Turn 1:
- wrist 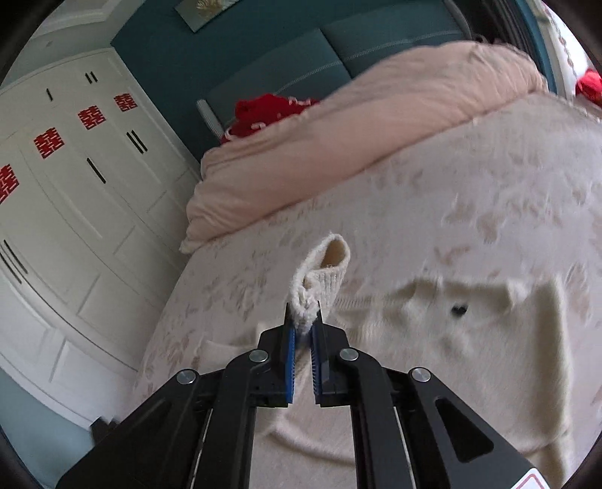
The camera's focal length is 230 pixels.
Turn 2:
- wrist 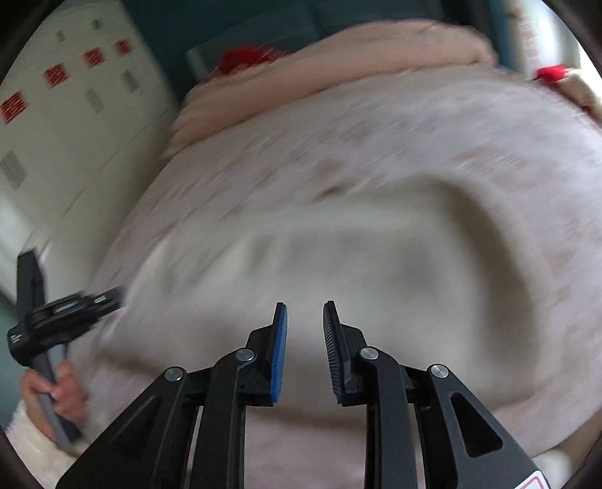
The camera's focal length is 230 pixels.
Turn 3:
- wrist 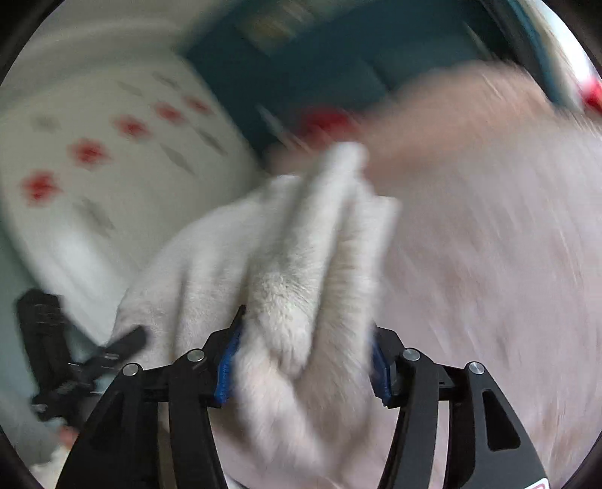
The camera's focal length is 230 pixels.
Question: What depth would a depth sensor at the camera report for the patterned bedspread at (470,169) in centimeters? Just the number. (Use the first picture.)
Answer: 38.5

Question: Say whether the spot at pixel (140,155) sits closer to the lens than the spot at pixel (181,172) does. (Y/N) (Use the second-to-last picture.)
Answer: N

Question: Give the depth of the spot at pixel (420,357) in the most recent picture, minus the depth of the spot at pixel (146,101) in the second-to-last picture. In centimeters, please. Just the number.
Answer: -121.6

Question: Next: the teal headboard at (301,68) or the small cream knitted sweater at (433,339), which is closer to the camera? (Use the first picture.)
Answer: small cream knitted sweater

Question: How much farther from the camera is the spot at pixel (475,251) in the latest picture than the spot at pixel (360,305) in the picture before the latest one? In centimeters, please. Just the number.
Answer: 21.8

